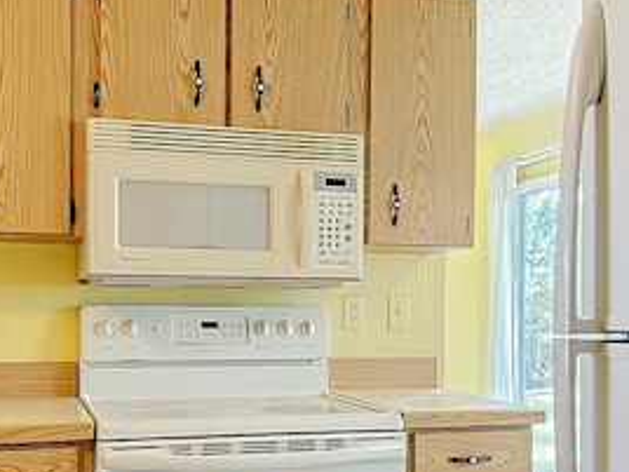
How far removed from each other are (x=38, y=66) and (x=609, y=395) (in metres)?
1.68

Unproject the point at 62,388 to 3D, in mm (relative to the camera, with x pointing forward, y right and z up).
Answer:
(2437, -724, -438)

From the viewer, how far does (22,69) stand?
2.24 meters

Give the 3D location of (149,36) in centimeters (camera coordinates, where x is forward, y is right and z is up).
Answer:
(236, -44, 52)

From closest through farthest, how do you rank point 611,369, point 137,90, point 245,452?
point 611,369 < point 245,452 < point 137,90

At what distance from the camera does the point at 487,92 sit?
16.2ft

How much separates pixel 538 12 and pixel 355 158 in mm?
1632

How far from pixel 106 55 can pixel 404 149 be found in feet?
2.86

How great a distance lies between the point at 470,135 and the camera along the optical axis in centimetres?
262

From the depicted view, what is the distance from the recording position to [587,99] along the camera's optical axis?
3.98ft

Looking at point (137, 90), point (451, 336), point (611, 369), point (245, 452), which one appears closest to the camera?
point (611, 369)

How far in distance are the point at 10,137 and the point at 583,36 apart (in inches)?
59.2

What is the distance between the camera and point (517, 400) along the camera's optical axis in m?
5.45

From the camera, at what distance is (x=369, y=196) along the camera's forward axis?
2.52 m

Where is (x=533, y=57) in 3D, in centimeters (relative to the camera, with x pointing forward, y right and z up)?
(426, 103, 83)

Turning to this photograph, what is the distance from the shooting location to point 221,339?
2.50 m

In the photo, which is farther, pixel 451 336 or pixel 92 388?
pixel 451 336

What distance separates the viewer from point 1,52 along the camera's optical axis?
2221 millimetres

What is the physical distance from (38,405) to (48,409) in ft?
0.37

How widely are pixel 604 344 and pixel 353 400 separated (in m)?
1.32

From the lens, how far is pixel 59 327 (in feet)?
8.10

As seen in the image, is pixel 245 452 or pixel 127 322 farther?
pixel 127 322
